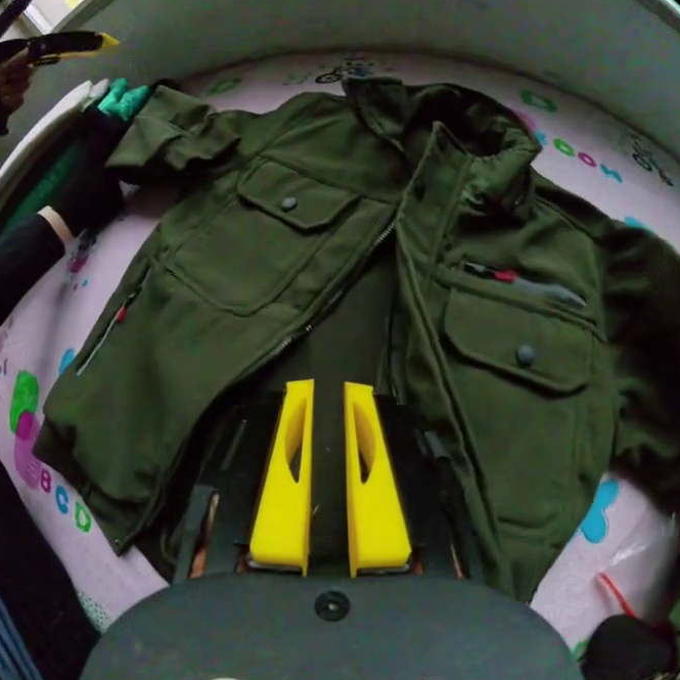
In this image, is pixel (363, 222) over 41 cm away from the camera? No.
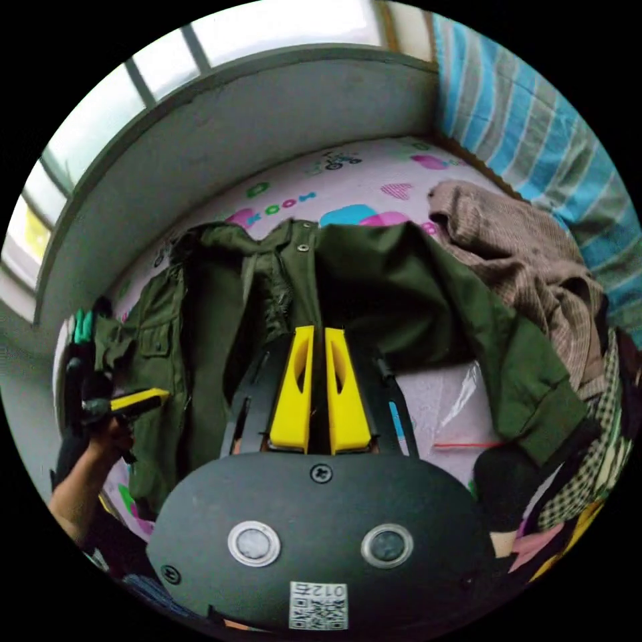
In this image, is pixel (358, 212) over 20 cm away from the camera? Yes.
